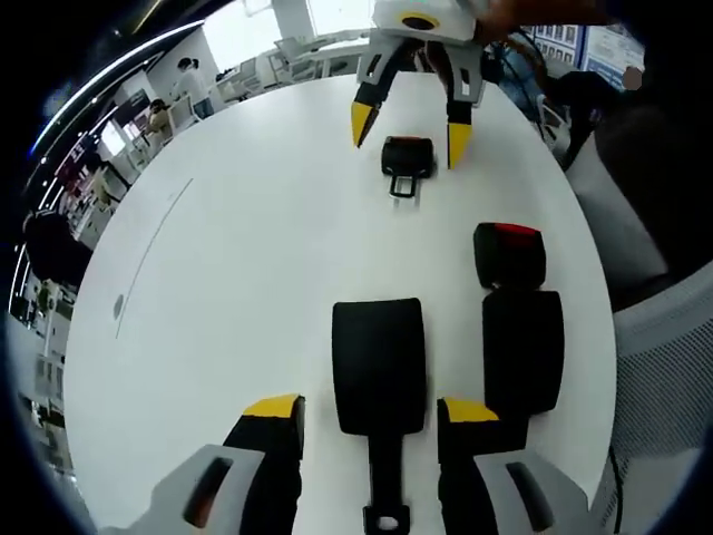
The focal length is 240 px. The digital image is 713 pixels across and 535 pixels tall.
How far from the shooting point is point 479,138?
22.6 centimetres

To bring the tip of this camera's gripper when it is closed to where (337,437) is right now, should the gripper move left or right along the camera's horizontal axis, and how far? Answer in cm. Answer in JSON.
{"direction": "left", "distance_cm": 2.2}

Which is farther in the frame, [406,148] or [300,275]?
[406,148]

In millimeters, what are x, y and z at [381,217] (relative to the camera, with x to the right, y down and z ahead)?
(12, -54, 187)

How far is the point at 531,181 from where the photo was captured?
189mm

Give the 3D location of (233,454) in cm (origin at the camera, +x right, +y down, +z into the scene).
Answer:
(-4.3, 5.5, 5.2)

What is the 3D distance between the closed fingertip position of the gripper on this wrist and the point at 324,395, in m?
0.04

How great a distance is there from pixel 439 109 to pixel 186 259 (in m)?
0.39

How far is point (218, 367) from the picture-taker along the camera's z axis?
151 mm

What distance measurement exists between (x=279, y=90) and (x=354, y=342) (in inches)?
25.61

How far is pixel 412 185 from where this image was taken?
195 mm

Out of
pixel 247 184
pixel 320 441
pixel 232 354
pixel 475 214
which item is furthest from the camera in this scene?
pixel 247 184

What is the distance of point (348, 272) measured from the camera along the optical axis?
17.0cm

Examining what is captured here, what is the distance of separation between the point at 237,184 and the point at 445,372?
296 mm

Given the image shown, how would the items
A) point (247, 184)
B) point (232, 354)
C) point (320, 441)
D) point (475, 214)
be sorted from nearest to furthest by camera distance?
point (320, 441)
point (232, 354)
point (475, 214)
point (247, 184)

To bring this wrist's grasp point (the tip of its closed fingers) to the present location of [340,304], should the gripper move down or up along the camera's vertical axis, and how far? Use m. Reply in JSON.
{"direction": "up", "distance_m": 0.047}

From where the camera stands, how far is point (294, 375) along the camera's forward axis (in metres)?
0.14

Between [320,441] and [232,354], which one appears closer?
[320,441]

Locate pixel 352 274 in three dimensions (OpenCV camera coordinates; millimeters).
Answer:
(-10, -7, 169)

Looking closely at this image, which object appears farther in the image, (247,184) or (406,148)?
(247,184)

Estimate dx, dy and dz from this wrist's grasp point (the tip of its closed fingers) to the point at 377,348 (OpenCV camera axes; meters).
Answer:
(0.002, -0.026, 0.001)

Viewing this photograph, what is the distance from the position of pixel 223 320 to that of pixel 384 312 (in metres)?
0.14

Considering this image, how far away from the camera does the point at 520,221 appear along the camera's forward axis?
0.559 ft

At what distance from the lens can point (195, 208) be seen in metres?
0.24

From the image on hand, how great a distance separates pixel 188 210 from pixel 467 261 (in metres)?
0.34

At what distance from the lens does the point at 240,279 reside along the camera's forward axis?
0.18 metres

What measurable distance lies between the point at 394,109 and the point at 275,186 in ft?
0.69
